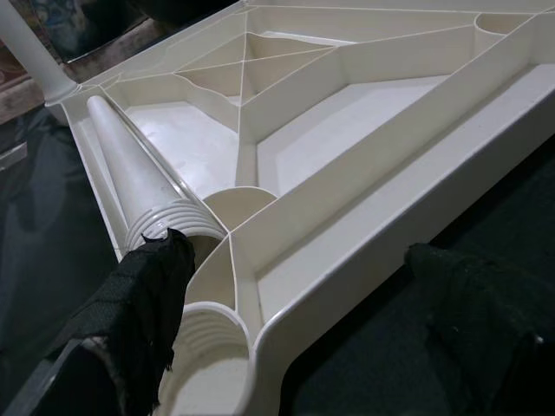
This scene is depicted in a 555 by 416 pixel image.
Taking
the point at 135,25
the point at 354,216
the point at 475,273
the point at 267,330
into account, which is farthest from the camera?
the point at 135,25

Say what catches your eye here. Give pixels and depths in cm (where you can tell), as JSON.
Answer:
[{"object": "loose leg", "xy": [142, 186]}, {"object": "empty corner socket", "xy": [207, 365], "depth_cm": 13.8}]

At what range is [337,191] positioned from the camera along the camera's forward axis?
166 mm

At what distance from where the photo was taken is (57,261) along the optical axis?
28.2 centimetres

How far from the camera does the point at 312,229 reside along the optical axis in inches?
6.55

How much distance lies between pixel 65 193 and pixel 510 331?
1.293 ft

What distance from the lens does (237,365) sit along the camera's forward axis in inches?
5.27

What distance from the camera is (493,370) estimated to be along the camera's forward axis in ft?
0.222

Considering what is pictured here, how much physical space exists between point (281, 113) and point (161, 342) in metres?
0.205

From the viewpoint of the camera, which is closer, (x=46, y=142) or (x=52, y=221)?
(x=52, y=221)

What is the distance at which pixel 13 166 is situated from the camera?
18.12 inches

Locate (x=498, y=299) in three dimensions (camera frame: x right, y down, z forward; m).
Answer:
(0.041, 0.017, 0.067)

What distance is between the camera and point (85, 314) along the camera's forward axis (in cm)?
6.5

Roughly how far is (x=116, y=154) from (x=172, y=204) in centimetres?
9.3

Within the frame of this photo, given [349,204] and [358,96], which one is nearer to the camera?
[349,204]

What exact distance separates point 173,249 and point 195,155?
0.639 feet

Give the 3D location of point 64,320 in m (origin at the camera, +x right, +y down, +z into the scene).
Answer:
(-0.142, 0.074, 0.233)

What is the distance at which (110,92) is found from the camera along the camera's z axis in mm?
423
